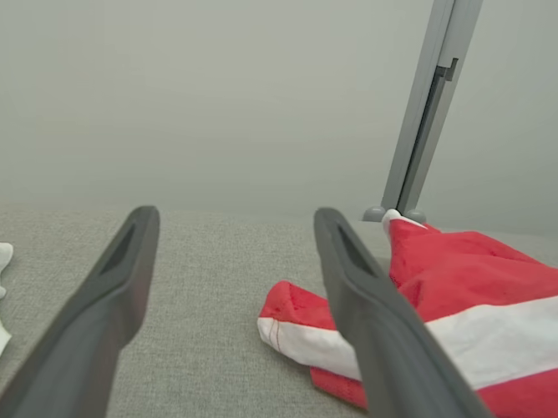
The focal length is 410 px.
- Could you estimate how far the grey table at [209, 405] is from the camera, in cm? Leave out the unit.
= 21.4
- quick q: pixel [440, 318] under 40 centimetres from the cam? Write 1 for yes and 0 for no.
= 1
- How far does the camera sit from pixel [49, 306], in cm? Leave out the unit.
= 26.0
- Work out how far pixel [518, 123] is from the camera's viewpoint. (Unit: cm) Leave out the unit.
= 67.6
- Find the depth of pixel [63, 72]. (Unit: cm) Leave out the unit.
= 59.7
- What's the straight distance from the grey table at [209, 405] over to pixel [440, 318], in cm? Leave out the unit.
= 13.7
